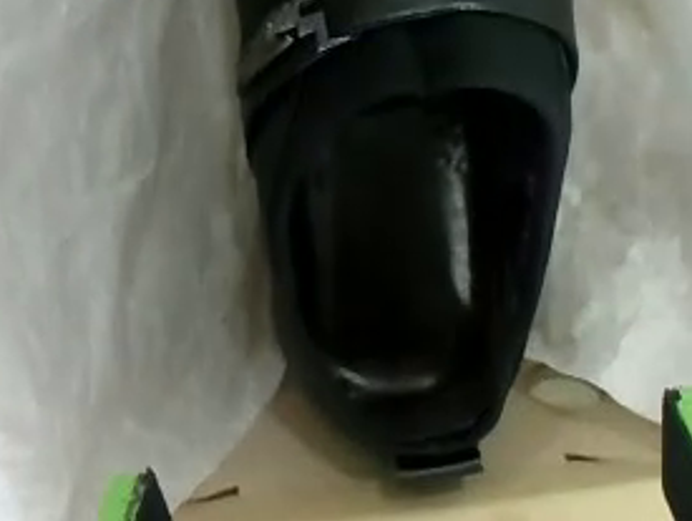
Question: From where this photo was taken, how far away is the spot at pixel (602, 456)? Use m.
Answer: 0.252 m

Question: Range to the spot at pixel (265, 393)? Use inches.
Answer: 11.1 in

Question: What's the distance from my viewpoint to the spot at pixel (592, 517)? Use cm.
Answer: 23.3 cm

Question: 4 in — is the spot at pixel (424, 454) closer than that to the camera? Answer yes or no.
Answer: no

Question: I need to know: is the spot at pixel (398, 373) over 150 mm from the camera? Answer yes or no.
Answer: yes

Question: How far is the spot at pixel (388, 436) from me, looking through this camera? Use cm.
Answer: 23.0 cm

